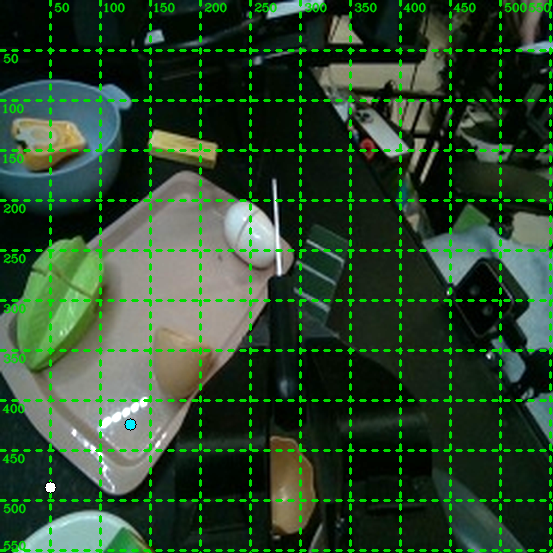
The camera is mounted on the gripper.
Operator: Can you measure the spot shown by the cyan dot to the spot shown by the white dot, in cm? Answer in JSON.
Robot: {"answer_cm": 5.8}
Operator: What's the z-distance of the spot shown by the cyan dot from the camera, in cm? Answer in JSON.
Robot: {"answer_cm": 26.4}
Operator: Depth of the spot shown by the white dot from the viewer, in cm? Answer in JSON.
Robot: {"answer_cm": 23.6}
